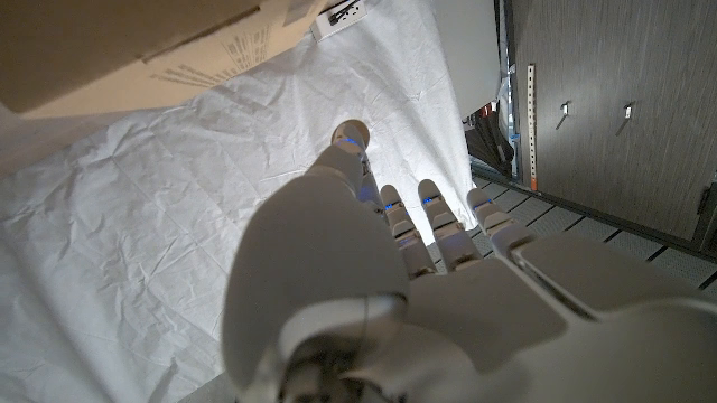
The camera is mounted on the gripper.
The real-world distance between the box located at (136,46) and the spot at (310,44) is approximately 70.7 centimetres.
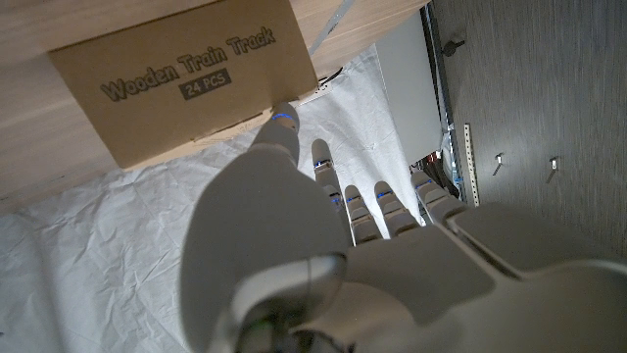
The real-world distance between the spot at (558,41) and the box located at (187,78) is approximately 160.7 centimetres.
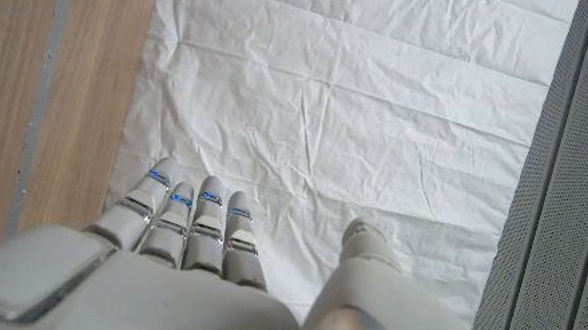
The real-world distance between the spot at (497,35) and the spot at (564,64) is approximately 107.0 centimetres.
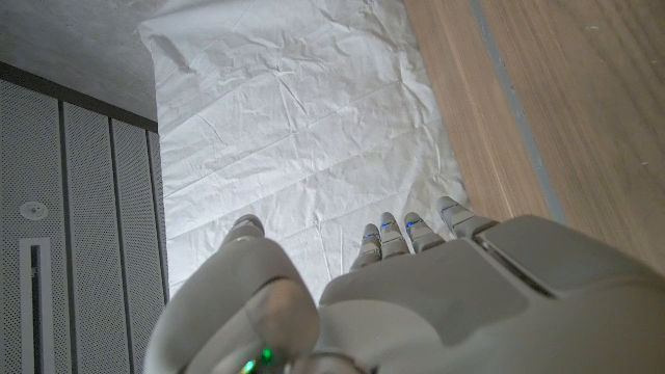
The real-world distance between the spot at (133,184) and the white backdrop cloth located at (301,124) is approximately 132.7 centimetres.
